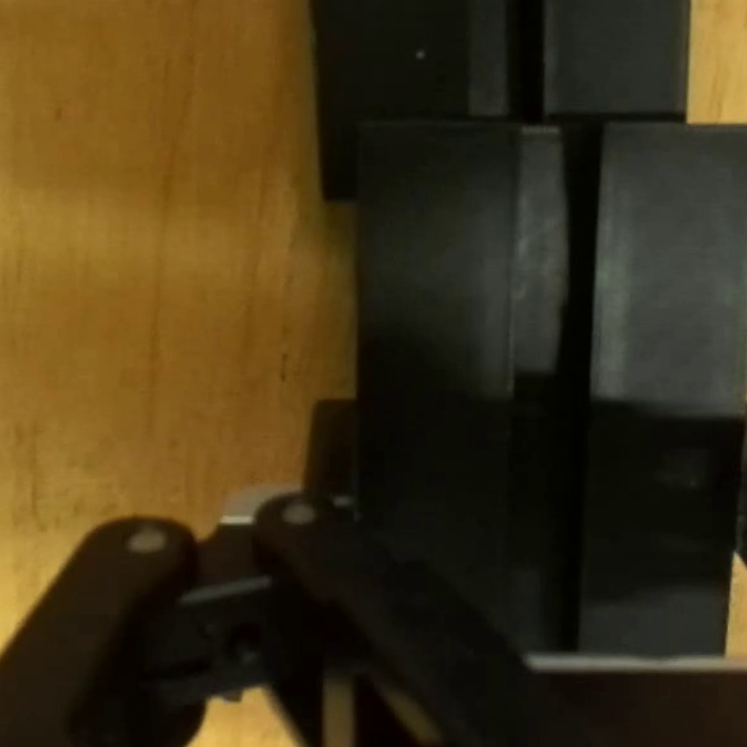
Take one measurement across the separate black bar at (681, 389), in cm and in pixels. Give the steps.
Actual size: about 2.4 cm
Endpoints: (590, 384), (745, 393)
Apparent size = sqrt((745 - 590)^2 + (393 - 384)^2) = 155 px
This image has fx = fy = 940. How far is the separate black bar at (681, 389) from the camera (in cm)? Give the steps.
Distance from the camera = focal length * actual size / apparent size = 940 * 2.4 / 155 = 14.6 cm
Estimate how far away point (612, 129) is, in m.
0.137
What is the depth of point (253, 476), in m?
0.184
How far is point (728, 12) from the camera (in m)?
0.172
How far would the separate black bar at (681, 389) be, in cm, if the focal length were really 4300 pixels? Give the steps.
Distance from the camera = focal length * actual size / apparent size = 4300 * 2.4 / 155 = 66.6 cm
